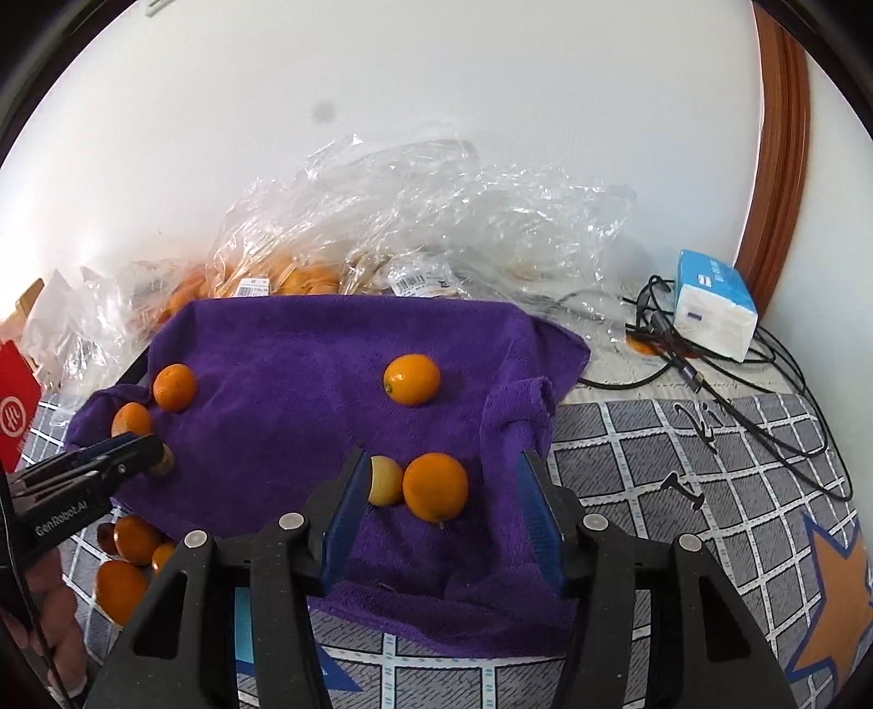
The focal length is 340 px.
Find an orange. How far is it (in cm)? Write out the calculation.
Pixel: (435, 478)
Endpoints: (402, 487), (468, 487)
Apparent size = 468 - 402 = 66 px
Actual size: about 3.0 cm
Depth = focal length * actual size / apparent size = 340 * 3.0 / 66 = 15.5 cm
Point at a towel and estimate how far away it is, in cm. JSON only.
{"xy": [289, 372], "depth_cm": 23.8}
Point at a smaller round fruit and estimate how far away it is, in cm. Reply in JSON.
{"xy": [386, 491], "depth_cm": 15.0}
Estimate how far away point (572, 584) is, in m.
0.06
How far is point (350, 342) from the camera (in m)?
0.26
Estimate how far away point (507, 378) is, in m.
0.19
